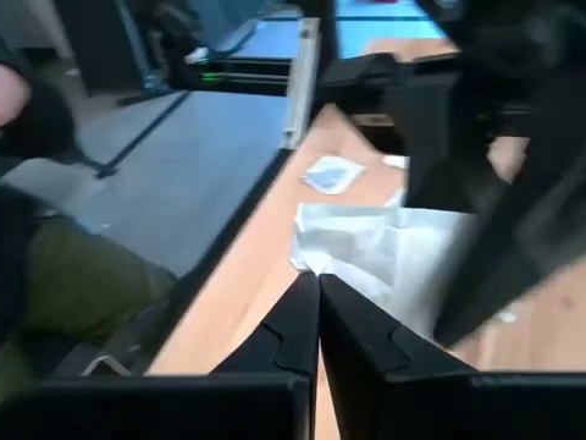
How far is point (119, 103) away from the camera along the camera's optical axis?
249.4cm

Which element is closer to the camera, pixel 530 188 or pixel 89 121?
pixel 530 188

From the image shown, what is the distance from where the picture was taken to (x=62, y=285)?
2.198ft

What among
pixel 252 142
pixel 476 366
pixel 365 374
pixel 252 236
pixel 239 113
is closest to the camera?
pixel 365 374

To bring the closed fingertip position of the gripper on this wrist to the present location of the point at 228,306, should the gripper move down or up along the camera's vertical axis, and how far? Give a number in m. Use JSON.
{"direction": "down", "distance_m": 0.054}

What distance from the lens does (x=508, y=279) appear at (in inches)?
4.45

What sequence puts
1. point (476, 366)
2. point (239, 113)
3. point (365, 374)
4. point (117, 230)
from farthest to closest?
point (239, 113), point (117, 230), point (476, 366), point (365, 374)

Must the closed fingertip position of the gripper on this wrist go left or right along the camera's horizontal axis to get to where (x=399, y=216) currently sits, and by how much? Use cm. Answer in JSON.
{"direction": "right", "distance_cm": 2.8}

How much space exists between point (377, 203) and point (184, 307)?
0.666 feet

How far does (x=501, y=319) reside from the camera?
0.947ft

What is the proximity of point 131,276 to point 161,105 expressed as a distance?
184.4cm

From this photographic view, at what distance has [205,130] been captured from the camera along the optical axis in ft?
6.780

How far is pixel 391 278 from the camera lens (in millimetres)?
132

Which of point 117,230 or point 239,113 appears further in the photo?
point 239,113

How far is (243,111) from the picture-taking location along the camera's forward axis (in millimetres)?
2137

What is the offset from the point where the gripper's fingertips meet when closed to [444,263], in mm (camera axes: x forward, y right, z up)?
(26, 44, 4)

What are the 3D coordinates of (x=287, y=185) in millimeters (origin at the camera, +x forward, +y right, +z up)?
(428, -6, 38)

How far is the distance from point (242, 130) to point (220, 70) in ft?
4.664

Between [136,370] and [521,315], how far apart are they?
0.292 metres

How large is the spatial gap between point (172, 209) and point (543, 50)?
1648 millimetres

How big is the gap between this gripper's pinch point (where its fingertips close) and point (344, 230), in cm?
3.6

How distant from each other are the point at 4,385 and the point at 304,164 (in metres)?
0.591

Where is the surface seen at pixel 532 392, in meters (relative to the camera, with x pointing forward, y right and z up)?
(0.035, 0.021, -0.015)

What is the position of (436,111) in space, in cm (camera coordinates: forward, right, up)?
(13.6, 4.9, 3.7)

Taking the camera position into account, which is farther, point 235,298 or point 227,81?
point 227,81

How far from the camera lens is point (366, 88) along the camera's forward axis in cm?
17.3

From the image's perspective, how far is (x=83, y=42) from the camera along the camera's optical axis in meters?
2.364
